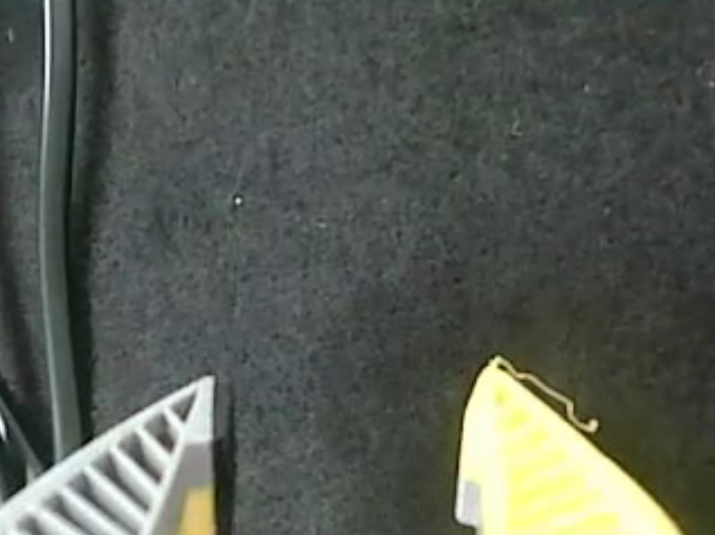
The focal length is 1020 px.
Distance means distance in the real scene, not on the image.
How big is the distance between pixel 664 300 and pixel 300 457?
55 mm

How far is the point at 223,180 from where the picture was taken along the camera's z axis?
158mm

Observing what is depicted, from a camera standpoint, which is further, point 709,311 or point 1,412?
point 1,412

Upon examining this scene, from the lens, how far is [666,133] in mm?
141

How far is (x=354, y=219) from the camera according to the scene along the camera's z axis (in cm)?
15.1

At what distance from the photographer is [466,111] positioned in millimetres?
148

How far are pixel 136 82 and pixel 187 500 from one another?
3.06 inches

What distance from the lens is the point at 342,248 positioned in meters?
0.151

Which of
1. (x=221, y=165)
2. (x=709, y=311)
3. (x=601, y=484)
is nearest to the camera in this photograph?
(x=601, y=484)

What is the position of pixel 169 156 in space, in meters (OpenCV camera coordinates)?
(-0.030, -0.018, 0.161)

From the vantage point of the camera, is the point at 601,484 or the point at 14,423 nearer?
the point at 601,484

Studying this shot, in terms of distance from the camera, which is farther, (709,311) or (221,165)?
(221,165)

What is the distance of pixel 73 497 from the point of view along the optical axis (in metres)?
0.105

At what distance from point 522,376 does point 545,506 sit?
0.044 meters

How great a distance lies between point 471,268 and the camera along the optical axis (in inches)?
5.74

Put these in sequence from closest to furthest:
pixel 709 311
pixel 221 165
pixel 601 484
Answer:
pixel 601 484 < pixel 709 311 < pixel 221 165

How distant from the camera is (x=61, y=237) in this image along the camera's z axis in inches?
6.43

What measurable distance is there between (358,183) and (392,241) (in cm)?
1.0

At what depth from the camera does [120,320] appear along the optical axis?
0.160m

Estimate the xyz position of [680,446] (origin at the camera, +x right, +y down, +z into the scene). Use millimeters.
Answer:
(41, 23, 136)

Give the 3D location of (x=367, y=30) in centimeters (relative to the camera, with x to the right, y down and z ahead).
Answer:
(0.2, -3.6, 15.4)
